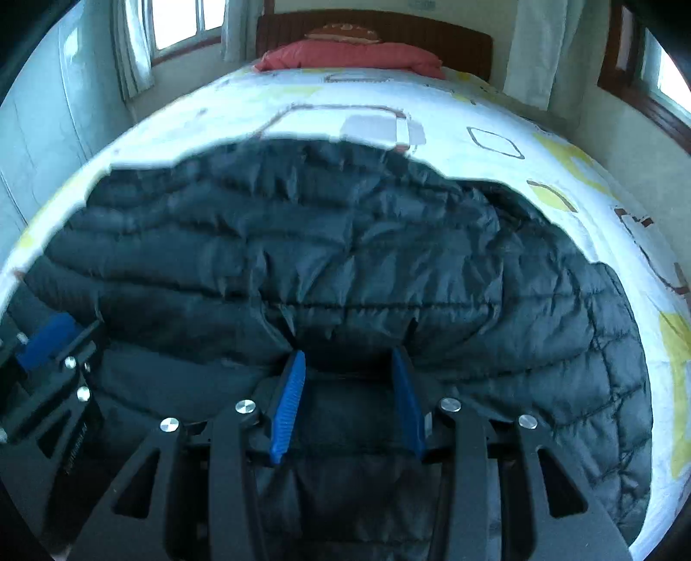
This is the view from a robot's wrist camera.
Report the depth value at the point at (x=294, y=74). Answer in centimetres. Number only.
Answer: 74.6
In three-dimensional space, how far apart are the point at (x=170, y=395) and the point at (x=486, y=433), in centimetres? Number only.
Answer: 13.1
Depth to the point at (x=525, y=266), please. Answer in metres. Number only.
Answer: 0.138
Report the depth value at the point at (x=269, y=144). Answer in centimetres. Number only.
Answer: 18.8
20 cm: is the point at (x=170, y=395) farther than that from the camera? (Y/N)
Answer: N
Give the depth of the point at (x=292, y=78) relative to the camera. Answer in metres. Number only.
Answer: 0.682
